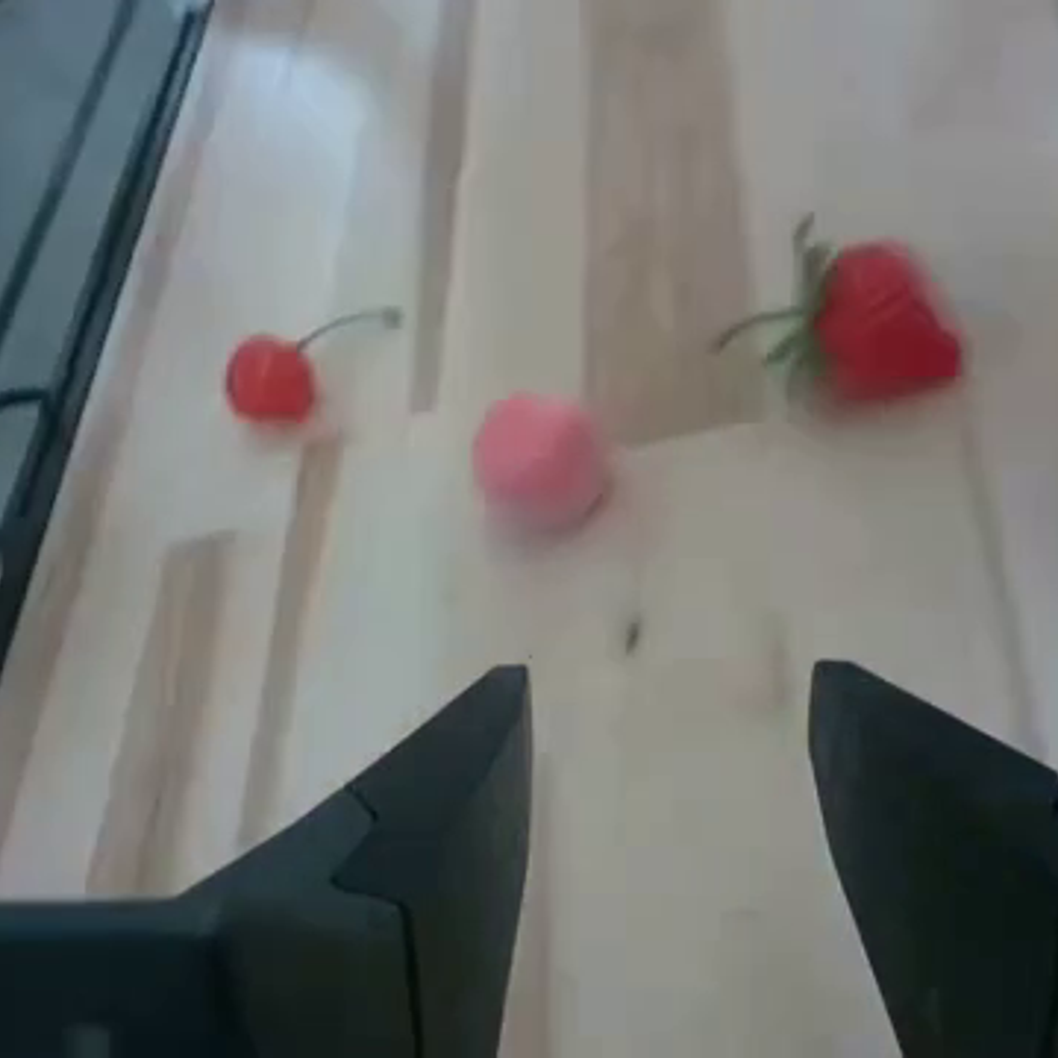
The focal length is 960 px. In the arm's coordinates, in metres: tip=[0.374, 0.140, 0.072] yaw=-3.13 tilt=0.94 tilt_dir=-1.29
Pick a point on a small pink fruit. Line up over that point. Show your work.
Small pink fruit: pixel (542, 471)
Going straight down, the gripper lands at: (796, 853)
Error right in the image ≈ -0.043 m
Error up in the image ≈ 0.081 m
Image right, in the arm's axes = (cos(yaw), sin(yaw)) = (cos(-3.13), sin(-3.13)) = (-1.000, -0.012)
Image up, in the arm's axes = (-sin(yaw), cos(yaw)) = (0.012, -1.000)
Move = error right × image right + error up × image up = -0.043 × (-1.000, -0.012) + 0.081 × (0.012, -1.000) = (0.044, -0.080) m
Goal = tip + move = (0.374, 0.140) + (0.044, -0.080) = (0.418, 0.060) m
Distance to move = √(0.044² + (-0.080)²) = 0.091 m
Lined up to begin with (within 0.02 m)? 0.091 ≥ 0.02, so no
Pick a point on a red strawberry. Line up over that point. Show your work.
Red strawberry: pixel (868, 339)
Going straight down, the gripper lands at: (796, 853)
Error right in the image ≈ 0.030 m
Error up in the image ≈ 0.098 m
Image right, in the arm's axes = (cos(yaw), sin(yaw)) = (cos(-3.13), sin(-3.13)) = (-1.000, -0.012)
Image up, in the arm's axes = (-sin(yaw), cos(yaw)) = (0.012, -1.000)
Move = error right × image right + error up × image up = 0.030 × (-1.000, -0.012) + 0.098 × (0.012, -1.000) = (-0.029, -0.098) m
Goal = tip + move = (0.374, 0.140) + (-0.029, -0.098) = (0.345, 0.042) m
Distance to move = √((-0.029)² + (-0.098)²) = 0.102 m
Lined up to begin with (within 0.02 m)? 0.102 ≥ 0.02, so no
